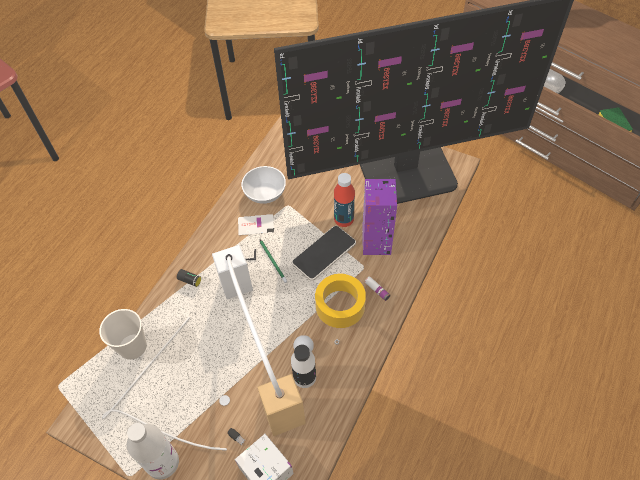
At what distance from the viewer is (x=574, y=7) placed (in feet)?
7.64

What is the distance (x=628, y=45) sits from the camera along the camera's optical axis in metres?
2.21

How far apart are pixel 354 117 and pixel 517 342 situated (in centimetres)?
115.9

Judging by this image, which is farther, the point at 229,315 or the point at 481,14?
the point at 229,315

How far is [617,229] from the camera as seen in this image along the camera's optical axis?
2419 mm

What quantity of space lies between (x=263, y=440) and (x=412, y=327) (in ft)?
3.65

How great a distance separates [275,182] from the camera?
5.265 feet

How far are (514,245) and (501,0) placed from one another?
91.7cm

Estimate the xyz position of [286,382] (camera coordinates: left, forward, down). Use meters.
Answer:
(0.062, 1.180, 0.266)

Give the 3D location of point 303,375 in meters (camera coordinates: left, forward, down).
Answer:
(0.033, 1.253, 0.268)

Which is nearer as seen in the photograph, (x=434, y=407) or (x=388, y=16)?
(x=434, y=407)

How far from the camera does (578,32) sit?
7.384 feet

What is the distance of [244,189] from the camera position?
157.1 cm

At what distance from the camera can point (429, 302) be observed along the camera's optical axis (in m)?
2.26

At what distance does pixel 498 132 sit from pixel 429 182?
208 mm

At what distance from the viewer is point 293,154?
1445 millimetres

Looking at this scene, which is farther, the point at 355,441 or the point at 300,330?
the point at 355,441
